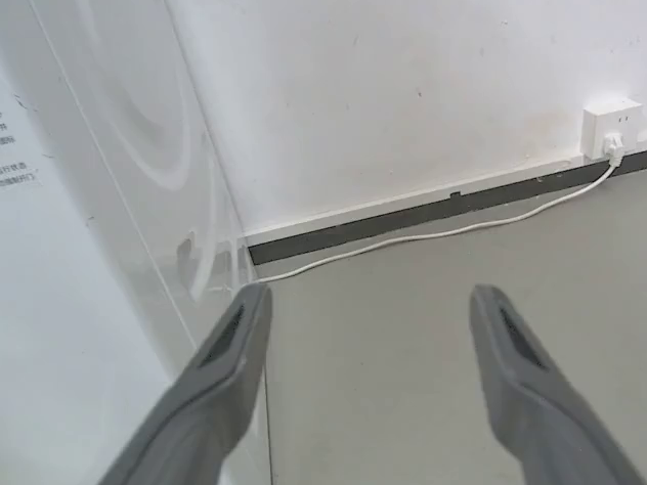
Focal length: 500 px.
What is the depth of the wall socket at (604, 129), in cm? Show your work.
Real size: about 11.0 cm
Opposite edges: (581, 134), (643, 121)
Apparent size = sqrt((643 - 581)^2 + (134 - 121)^2) = 63 px
Depth = focal length * real size / apparent size = 500 * 11.0 / 63 = 87.3 cm
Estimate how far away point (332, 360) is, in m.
0.73
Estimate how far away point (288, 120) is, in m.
0.81
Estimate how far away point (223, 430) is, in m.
0.08
